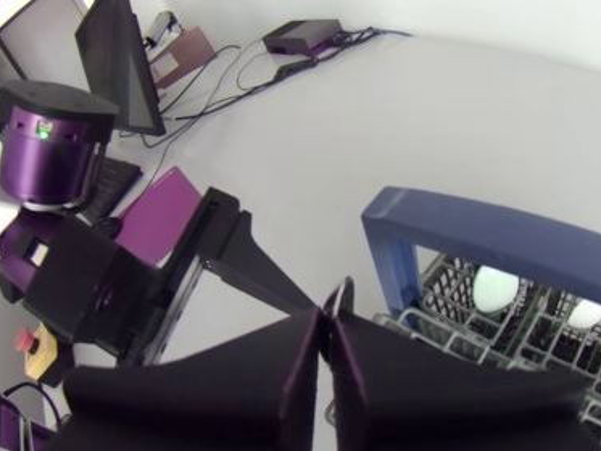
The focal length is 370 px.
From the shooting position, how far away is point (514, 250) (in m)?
0.08

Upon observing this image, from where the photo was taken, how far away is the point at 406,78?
587mm

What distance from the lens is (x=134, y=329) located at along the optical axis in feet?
0.52

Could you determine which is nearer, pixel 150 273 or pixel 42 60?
pixel 150 273

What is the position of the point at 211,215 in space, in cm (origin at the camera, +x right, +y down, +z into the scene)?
(-4.8, -0.6, 19.6)

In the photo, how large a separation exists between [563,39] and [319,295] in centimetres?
54.6

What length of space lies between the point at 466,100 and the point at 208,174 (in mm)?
449

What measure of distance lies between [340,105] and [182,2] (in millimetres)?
1716

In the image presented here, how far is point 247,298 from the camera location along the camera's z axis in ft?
1.33

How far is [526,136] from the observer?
1.260 ft

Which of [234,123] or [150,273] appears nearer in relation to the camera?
[150,273]

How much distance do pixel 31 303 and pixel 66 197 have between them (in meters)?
0.07

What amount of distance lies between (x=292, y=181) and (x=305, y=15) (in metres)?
0.74

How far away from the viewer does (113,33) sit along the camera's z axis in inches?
26.11

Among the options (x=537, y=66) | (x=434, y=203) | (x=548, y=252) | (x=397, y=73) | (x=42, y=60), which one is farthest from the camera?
(x=42, y=60)

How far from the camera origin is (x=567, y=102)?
1.270ft

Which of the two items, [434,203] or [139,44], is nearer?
[434,203]

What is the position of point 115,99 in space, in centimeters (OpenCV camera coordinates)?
(-51.1, -33.9, 86.8)

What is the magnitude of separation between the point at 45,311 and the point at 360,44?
0.84m

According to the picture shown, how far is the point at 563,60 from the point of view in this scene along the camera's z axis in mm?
446

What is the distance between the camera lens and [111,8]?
1.998ft

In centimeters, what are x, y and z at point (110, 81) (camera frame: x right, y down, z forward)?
(-51.3, -37.7, 82.9)

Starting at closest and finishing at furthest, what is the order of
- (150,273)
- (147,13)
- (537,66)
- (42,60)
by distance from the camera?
1. (150,273)
2. (537,66)
3. (147,13)
4. (42,60)
